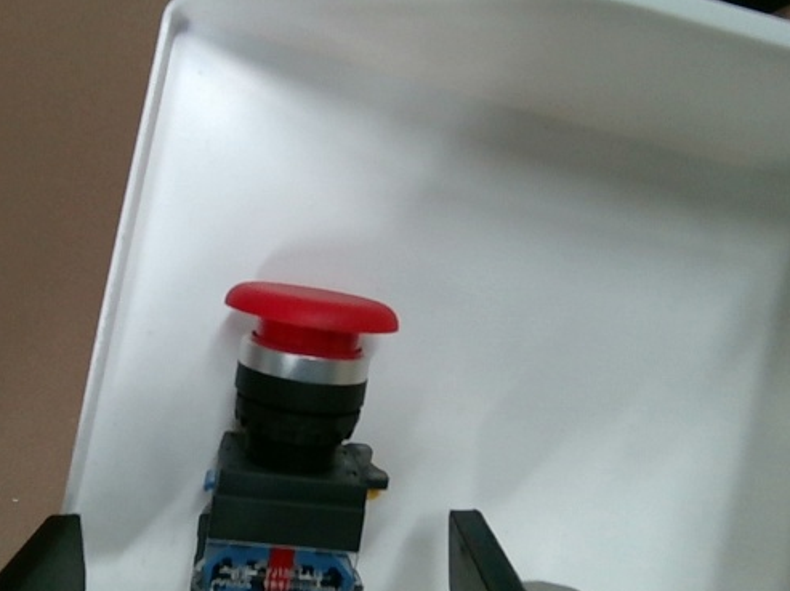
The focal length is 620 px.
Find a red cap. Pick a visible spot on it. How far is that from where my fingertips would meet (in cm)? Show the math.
Where the fingertips would meet: at (265, 522), depth ≈ 16.4 cm
Red cap: at (305, 319), depth ≈ 12.4 cm
Forward = object depth - fingertip depth = 12.4 - 16.4 = -4.0 cm
Right of the fingertips ≈ 1.1 cm
Down from the fingertips ≈ -5.5 cm
Straight-line distance = √(forward² + right² + down²) = √((-4.0)² + 1.1² + (-5.5)²) = 6.9 cm
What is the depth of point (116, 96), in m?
0.294
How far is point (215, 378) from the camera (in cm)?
15.7
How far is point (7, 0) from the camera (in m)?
0.286
